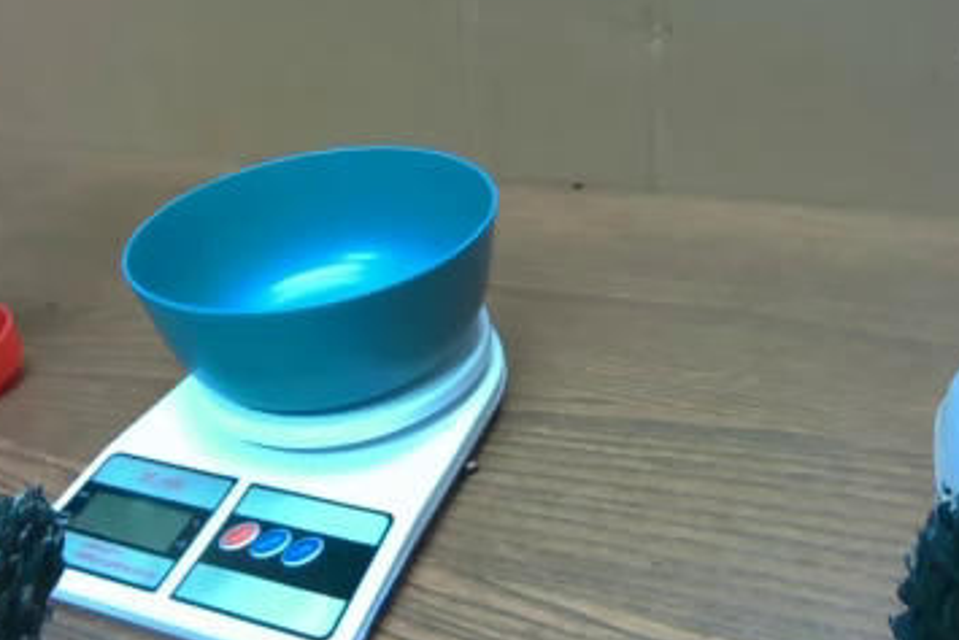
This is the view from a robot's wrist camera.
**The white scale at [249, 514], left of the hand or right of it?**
left

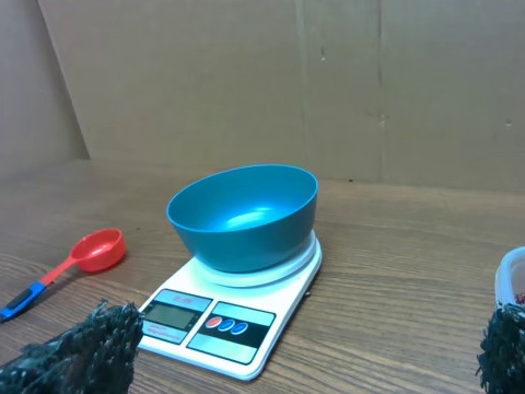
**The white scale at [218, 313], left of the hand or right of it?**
left

